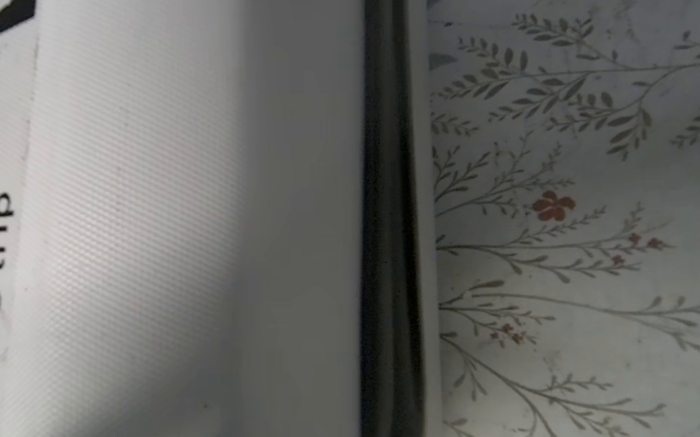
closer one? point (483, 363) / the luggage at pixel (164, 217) luggage at pixel (164, 217)
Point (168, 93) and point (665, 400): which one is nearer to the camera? point (168, 93)
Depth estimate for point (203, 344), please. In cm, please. 8.4
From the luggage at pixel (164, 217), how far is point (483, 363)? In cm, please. 20.9
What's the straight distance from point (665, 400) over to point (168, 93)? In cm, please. 23.1
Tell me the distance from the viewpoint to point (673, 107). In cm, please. 26.5
